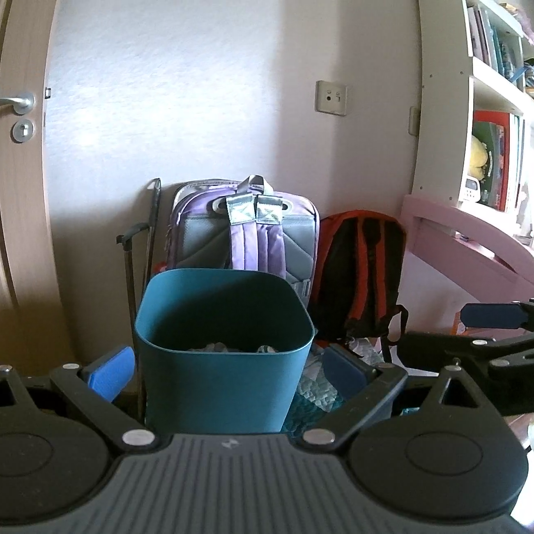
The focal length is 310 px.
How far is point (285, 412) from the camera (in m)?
0.40
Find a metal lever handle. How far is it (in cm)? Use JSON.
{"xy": [23, 102], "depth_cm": 46.5}
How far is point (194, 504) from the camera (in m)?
0.04
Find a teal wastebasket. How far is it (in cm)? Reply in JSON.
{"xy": [190, 308], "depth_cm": 53.5}
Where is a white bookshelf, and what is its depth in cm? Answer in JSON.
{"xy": [459, 84], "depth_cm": 48.1}
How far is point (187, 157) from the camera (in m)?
0.69
